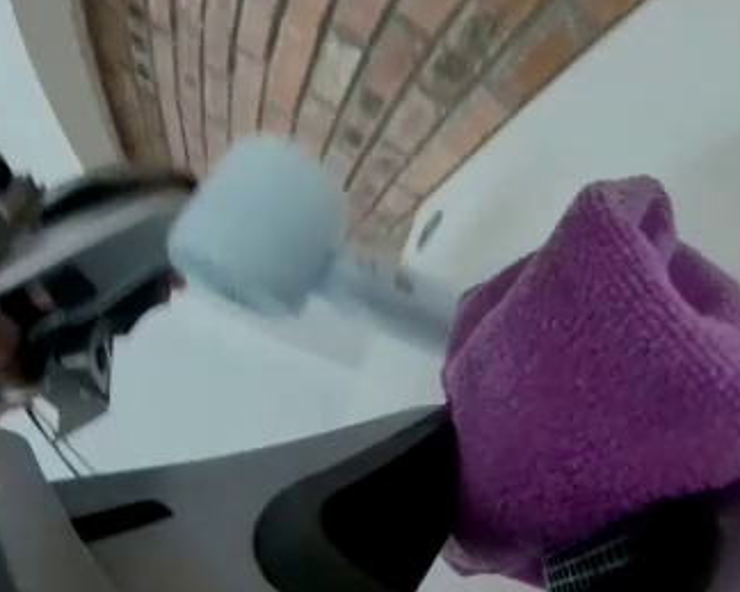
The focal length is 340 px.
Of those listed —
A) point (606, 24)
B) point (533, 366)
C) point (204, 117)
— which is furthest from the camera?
point (204, 117)

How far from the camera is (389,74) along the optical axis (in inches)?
14.26

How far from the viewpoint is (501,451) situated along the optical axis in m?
0.08

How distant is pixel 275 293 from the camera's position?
13.3 cm

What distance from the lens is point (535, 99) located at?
0.987 ft

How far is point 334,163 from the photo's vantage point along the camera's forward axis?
0.57 meters

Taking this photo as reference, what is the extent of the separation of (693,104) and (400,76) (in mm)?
322

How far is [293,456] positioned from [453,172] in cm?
46.1

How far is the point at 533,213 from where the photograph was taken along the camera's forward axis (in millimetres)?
251

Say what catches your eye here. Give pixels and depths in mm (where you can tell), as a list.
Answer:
- fan (256, 227): 128 mm
- cloth (610, 353)

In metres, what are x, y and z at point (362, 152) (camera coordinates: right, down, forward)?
(-0.020, -0.217, 0.513)

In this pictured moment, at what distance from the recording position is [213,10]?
37.5cm

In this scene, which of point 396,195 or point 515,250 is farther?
point 396,195

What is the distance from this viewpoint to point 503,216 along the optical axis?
29.7 cm

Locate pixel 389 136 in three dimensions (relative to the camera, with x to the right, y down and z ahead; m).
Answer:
(0.018, -0.221, 0.457)

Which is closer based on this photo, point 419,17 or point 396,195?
point 419,17

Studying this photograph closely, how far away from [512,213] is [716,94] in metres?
0.19

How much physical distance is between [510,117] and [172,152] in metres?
0.78
